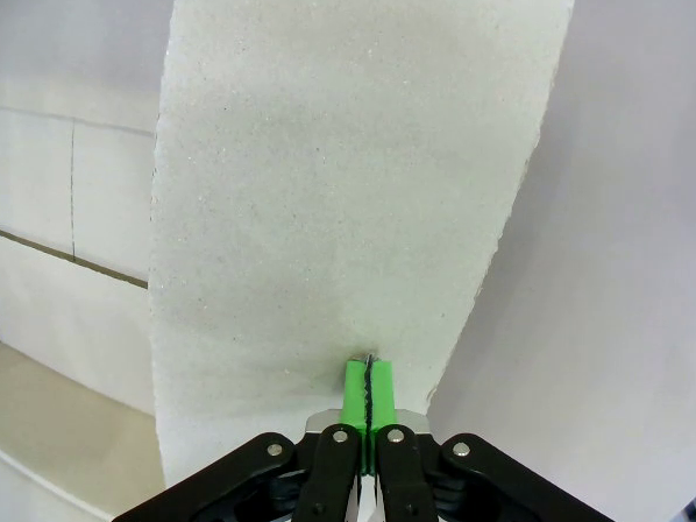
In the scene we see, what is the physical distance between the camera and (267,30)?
0.089 meters

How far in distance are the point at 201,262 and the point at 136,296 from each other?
0.526ft

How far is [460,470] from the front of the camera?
0.087m

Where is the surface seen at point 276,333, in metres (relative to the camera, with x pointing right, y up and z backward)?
(-0.022, -0.022, -0.128)

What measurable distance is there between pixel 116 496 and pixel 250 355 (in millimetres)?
201

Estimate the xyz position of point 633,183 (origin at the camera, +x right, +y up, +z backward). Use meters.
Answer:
(0.149, 0.041, -0.181)

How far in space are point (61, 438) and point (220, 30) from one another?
0.305m

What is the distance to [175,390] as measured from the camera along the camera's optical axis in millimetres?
138

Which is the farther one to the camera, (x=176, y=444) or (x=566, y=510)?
(x=176, y=444)

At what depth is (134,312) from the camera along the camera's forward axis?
0.816 feet

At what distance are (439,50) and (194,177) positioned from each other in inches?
2.78

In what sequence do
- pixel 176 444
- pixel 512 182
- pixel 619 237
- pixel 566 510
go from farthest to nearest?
pixel 619 237, pixel 176 444, pixel 512 182, pixel 566 510

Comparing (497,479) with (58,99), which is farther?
(58,99)

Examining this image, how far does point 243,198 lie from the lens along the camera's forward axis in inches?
4.23

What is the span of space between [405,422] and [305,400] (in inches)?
1.75

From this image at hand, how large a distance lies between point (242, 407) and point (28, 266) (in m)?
0.230

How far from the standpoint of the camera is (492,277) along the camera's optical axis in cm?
21.4

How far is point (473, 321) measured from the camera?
8.89 inches

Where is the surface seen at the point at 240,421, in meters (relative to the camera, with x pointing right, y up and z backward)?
(-0.040, -0.059, -0.144)

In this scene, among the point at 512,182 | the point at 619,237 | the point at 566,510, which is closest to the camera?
the point at 566,510

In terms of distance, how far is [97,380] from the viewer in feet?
0.930

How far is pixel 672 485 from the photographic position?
0.886 feet

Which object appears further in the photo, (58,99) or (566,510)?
(58,99)
